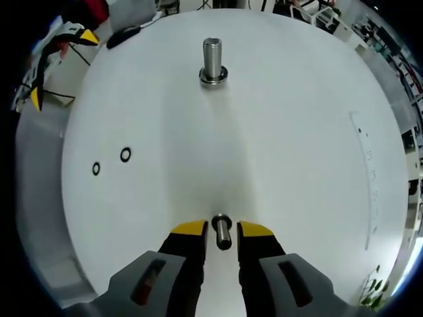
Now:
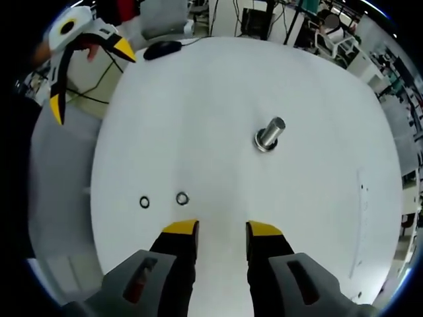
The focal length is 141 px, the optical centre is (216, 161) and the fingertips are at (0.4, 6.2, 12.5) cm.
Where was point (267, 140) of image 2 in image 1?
[212, 70]
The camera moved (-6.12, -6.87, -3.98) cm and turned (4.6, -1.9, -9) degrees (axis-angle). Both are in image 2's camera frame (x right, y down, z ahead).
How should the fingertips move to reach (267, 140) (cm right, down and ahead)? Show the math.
Same point in image 1: (212, 70)
Lens distortion: too large to triangulate
Depth by eye: about 18.1 cm
Right of the camera: about 6.9 cm
Down from the camera: about -2.9 cm
From the fingertips = (right, down, depth) - fingertips = (6.9, -2.9, 18.1) - (0.4, 6.2, 12.5) = (6.5, -9.1, 5.6) cm
Between the fingers? no
